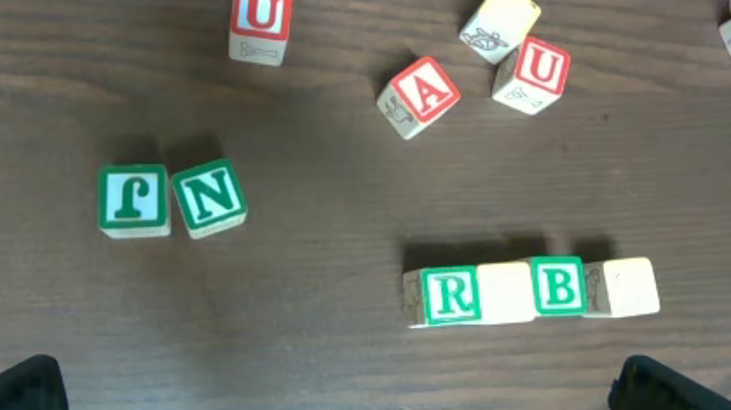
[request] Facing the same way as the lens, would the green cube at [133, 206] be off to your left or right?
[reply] left
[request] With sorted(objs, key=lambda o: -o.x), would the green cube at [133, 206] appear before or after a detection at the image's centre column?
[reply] after
